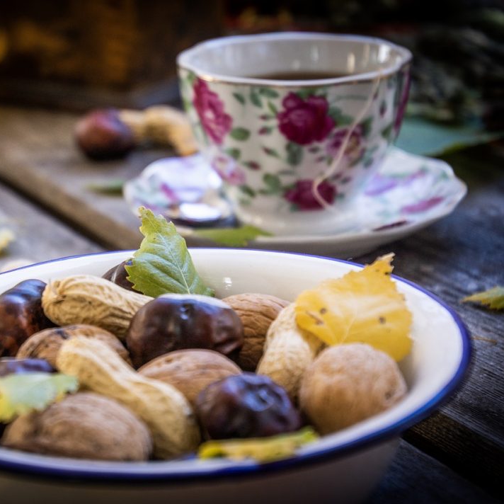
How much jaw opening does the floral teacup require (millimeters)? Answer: 87
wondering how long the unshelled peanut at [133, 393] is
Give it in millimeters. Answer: 46
